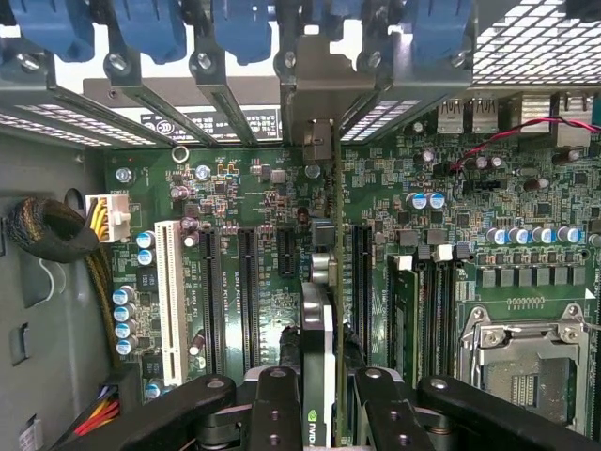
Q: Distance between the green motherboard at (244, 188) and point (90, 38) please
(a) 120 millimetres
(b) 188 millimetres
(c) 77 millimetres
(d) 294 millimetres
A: a
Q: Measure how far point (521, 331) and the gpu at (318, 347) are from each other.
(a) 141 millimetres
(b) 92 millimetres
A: a
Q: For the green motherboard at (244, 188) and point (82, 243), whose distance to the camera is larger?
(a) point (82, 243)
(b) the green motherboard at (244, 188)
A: b
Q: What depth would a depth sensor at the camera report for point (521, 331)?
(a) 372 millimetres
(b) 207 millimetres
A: b
